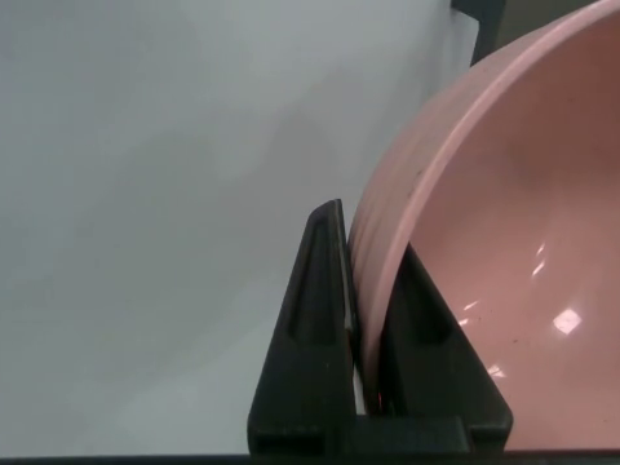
Can you tell me which is farther away, the spot at (244, 76) or the spot at (280, 371)?
Answer: The spot at (244, 76).
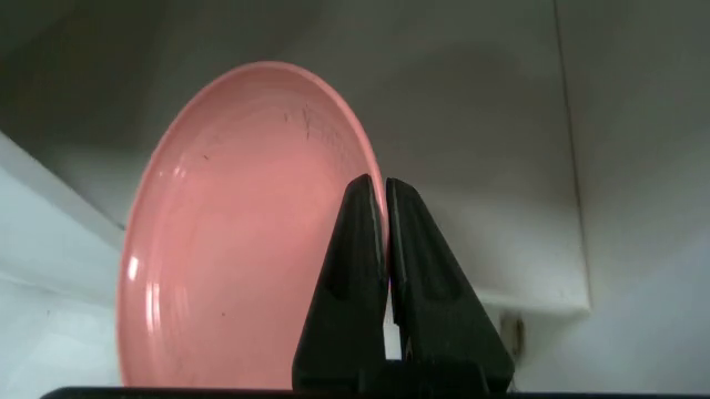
Can you tell me which is farther away, the pink plate seen at (245, 232) or the spot at (336, 164)?
Answer: The pink plate seen at (245, 232).
